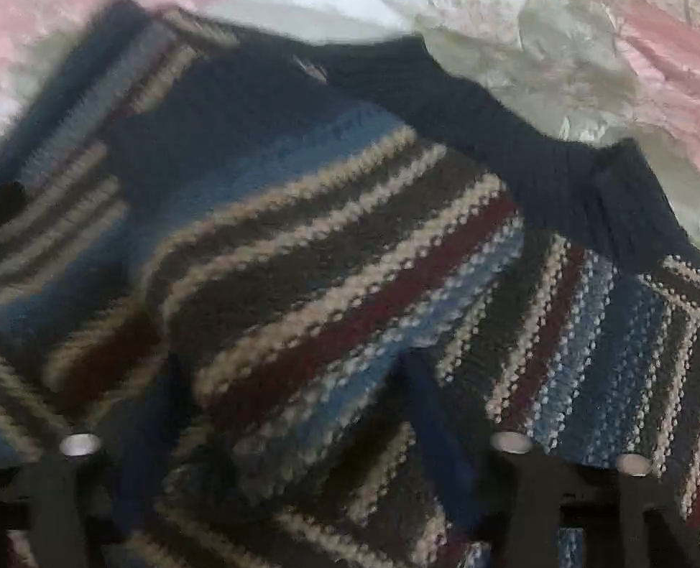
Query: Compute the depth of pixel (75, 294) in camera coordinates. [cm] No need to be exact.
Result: 15 centimeters.
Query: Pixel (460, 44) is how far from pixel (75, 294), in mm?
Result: 224 millimeters.
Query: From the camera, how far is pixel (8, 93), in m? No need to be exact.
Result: 0.19 meters.
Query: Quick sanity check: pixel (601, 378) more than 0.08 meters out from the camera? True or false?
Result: True.
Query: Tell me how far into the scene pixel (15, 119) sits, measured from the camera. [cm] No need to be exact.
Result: 18 centimeters.
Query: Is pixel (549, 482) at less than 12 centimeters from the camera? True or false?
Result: True.
